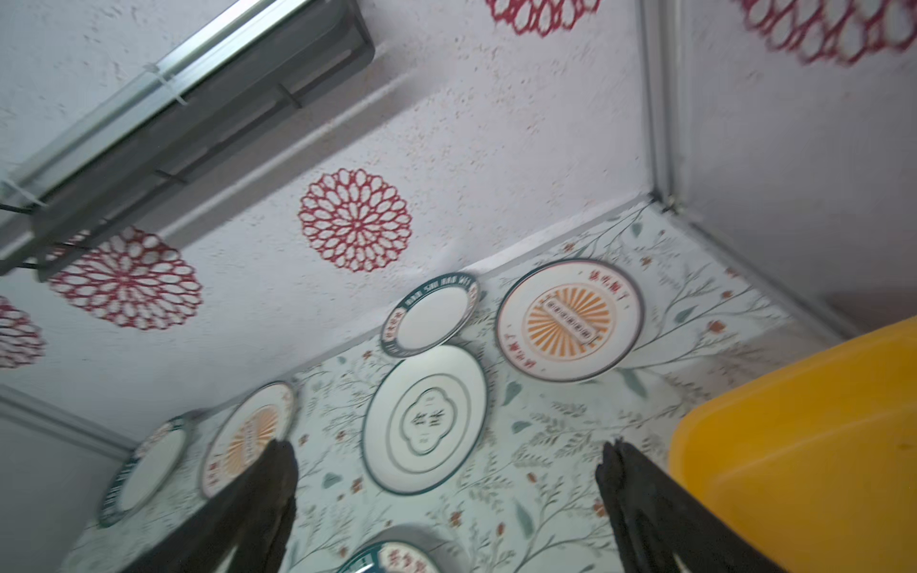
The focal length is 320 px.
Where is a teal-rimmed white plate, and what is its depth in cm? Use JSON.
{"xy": [431, 313], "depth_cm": 53.6}
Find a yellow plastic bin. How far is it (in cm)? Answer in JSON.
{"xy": [794, 454], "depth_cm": 23.3}
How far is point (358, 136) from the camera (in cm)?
43.6
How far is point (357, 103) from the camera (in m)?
0.41
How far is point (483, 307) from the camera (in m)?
0.50
